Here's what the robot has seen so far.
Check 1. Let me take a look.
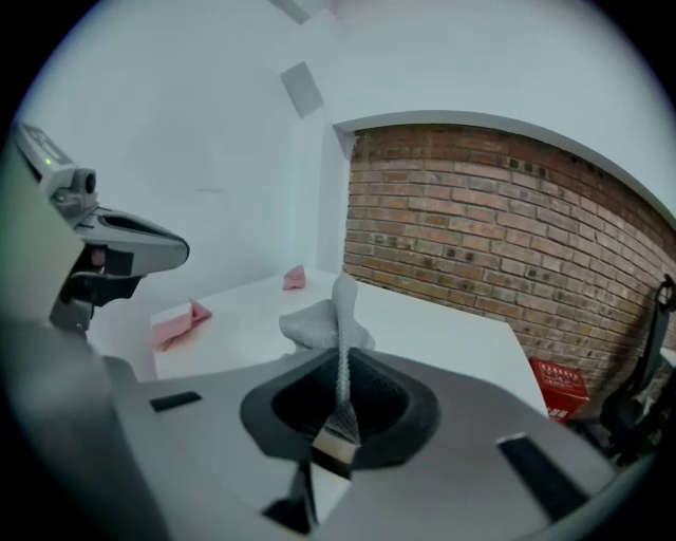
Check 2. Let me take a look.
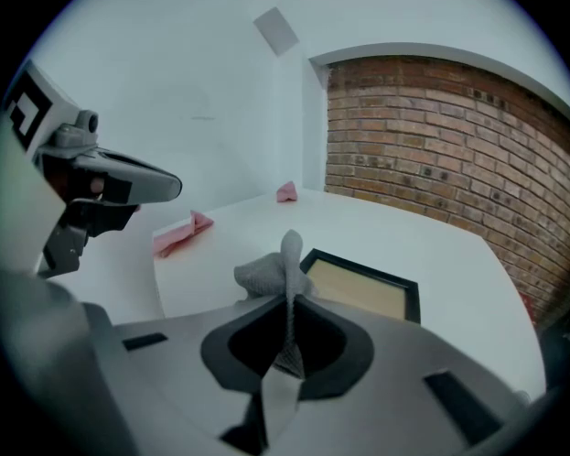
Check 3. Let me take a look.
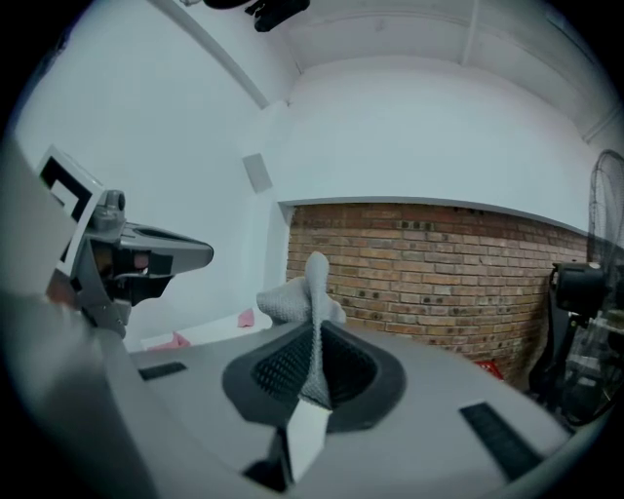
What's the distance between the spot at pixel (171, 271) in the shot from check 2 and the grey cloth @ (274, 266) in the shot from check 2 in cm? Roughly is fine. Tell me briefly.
About 18cm, straight-line.
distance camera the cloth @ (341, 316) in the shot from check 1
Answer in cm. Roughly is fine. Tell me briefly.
Around 11cm.
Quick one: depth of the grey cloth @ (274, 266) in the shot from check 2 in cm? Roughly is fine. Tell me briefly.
Maybe 12cm.
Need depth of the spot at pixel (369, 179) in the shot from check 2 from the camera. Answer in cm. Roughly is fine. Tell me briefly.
I'd estimate 59cm.
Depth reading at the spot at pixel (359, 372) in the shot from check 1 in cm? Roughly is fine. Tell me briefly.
It's about 9cm away.
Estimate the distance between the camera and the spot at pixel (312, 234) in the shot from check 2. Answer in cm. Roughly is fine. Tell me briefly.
Approximately 27cm.
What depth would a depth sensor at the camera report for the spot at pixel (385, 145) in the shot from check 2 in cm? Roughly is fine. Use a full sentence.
The spot at pixel (385, 145) in the shot from check 2 sits about 48cm away.
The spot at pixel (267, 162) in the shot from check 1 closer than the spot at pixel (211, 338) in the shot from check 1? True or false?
False.
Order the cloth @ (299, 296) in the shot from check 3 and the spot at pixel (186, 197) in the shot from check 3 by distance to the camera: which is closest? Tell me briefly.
The cloth @ (299, 296) in the shot from check 3, it seems.
